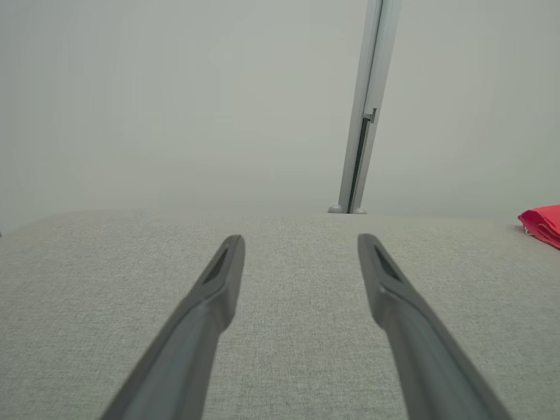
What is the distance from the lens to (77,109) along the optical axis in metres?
0.709

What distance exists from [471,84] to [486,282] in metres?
0.551

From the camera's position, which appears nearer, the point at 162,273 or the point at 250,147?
the point at 162,273

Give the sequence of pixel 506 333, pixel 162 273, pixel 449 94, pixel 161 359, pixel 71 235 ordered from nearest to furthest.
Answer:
pixel 161 359 → pixel 506 333 → pixel 162 273 → pixel 71 235 → pixel 449 94

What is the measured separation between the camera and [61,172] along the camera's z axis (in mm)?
780

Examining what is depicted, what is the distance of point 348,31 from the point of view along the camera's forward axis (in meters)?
0.610

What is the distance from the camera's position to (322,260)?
32.7 centimetres

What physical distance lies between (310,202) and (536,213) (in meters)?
0.502

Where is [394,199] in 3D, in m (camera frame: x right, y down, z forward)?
(0.318, -0.029, 0.766)

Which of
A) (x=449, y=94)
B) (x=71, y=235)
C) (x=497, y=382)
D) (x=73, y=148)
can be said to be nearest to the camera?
(x=497, y=382)

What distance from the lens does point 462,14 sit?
22.59 inches

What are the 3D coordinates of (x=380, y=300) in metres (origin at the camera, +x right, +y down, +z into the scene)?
(0.028, 0.025, 0.075)

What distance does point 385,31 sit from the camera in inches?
23.83

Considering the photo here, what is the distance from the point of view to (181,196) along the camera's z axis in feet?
2.627

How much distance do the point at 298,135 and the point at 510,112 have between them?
528 mm

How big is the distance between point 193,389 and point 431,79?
759 mm

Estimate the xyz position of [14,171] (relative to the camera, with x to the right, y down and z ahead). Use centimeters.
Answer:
(-68.6, -10.0, 77.8)

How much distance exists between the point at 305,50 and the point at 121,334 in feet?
2.064

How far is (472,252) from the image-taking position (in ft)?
1.150

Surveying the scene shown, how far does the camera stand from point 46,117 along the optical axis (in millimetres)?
718

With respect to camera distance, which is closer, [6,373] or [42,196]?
[6,373]

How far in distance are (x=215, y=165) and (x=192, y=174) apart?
0.222ft
